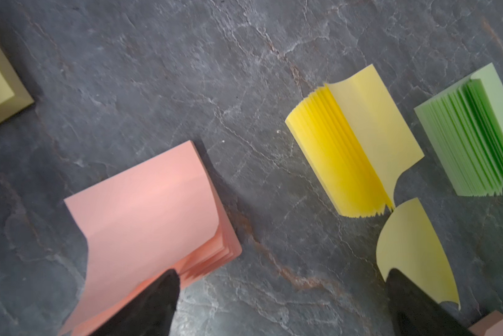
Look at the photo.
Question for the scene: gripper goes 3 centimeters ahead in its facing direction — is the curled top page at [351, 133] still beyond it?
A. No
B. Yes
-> B.
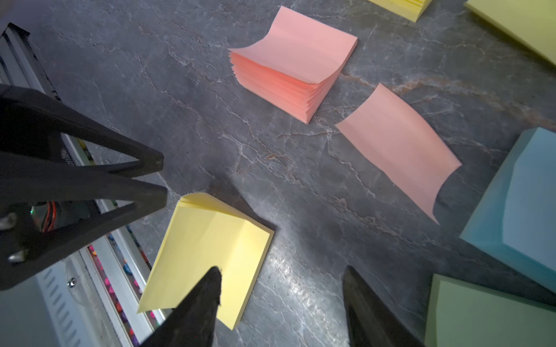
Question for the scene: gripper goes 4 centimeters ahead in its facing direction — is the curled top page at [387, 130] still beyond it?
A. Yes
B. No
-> A.
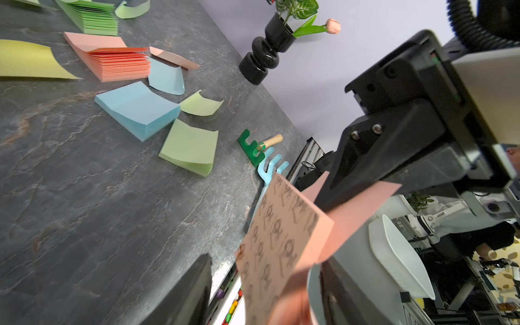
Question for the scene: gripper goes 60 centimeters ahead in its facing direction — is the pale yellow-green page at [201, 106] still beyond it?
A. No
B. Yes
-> A.
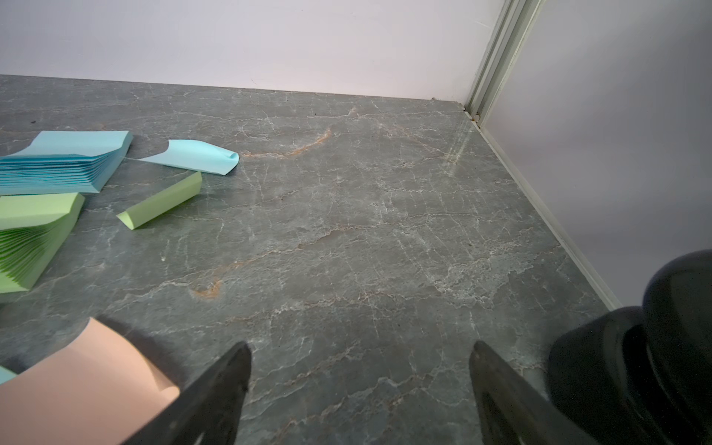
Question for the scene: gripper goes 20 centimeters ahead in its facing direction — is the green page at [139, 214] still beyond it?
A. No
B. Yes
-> A.
